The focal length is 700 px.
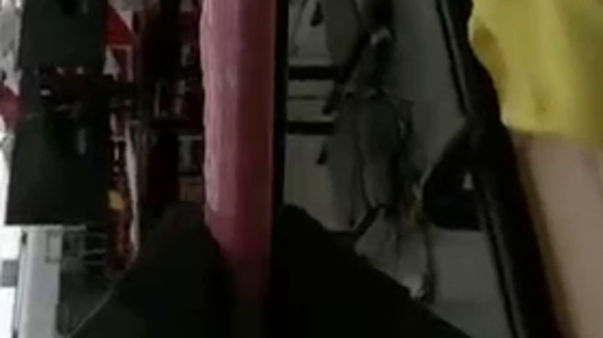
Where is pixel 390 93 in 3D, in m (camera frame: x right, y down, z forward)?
(0.349, -0.313, 2.943)

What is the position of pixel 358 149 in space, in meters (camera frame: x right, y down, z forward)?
(0.222, -0.086, 3.004)

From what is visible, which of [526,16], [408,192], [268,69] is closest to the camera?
[268,69]

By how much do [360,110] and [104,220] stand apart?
3.869ft

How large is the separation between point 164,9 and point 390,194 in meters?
1.265

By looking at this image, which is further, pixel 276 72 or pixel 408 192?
pixel 408 192

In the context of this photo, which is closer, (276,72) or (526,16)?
(276,72)

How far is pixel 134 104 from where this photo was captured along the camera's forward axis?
2.923 metres

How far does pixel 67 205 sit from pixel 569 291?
2.738m

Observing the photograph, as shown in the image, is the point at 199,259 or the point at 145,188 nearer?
the point at 199,259

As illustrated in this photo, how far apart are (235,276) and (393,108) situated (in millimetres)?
2864

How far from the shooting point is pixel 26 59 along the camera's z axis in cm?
285.6

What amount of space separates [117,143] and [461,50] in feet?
8.894

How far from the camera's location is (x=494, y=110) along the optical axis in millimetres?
454

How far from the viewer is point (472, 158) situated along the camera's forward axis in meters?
0.453

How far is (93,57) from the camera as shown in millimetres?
2907

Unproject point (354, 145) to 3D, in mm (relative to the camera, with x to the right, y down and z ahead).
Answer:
(208, -106, 3056)

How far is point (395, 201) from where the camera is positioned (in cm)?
290.8

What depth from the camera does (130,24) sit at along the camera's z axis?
10.157 ft

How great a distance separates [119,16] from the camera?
10.206 ft

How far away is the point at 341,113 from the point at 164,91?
80.3 cm

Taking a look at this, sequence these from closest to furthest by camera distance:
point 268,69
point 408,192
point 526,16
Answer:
point 268,69 < point 526,16 < point 408,192

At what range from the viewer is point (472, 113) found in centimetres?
45.6
